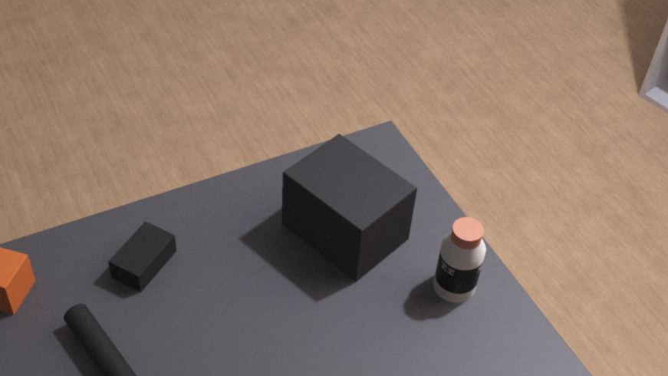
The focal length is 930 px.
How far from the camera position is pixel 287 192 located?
3.156ft

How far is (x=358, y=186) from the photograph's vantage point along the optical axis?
36.96 inches

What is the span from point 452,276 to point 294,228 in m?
0.181

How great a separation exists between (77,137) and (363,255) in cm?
135.2

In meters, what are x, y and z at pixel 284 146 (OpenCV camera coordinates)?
(-0.113, -0.094, 2.139)

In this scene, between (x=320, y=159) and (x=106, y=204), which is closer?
(x=320, y=159)

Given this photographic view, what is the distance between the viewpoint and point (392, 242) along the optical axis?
0.972 meters

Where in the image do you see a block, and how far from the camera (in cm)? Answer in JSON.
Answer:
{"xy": [143, 256], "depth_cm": 93.3}

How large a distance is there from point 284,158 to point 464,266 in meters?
0.275

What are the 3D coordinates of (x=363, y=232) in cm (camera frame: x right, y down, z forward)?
(2.8, 4.3, 90.2)

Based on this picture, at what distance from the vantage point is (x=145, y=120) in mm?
2173

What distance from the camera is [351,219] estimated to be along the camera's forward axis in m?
0.908

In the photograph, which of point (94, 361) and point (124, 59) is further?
point (124, 59)

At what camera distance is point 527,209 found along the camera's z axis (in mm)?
2047

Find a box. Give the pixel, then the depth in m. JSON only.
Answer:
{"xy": [347, 206], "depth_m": 0.920}

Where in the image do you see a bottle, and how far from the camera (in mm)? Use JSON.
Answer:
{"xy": [460, 261], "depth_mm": 901}

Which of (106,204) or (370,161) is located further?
(106,204)

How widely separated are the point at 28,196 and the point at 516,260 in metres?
1.046

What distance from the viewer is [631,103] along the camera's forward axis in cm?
230.9

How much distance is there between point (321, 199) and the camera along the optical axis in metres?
0.924
